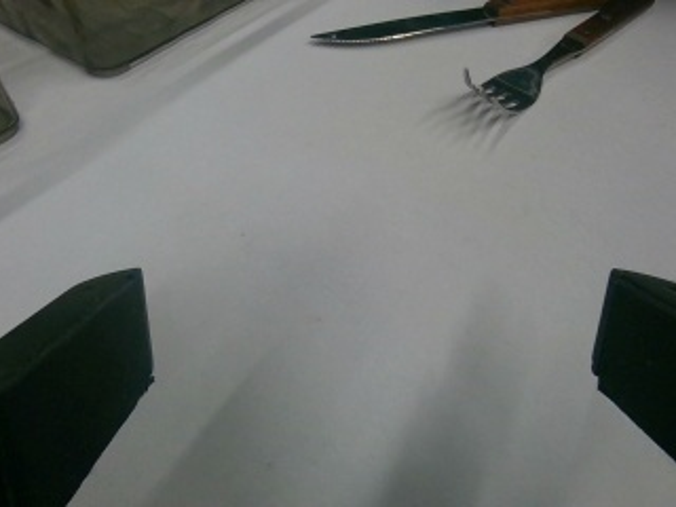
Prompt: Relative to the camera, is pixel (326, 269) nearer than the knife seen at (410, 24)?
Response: Yes

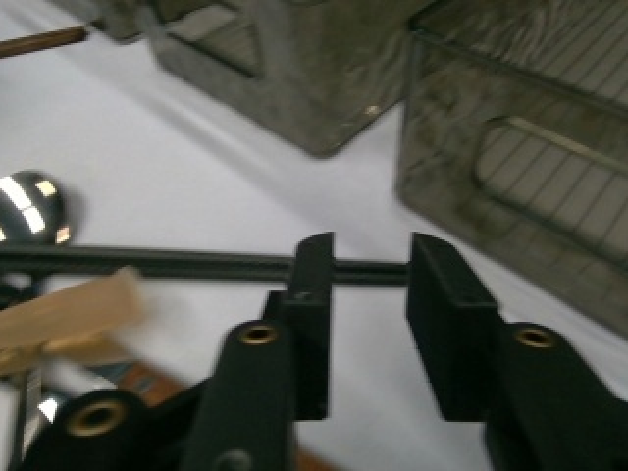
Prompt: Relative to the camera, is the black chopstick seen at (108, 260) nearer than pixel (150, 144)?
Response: Yes

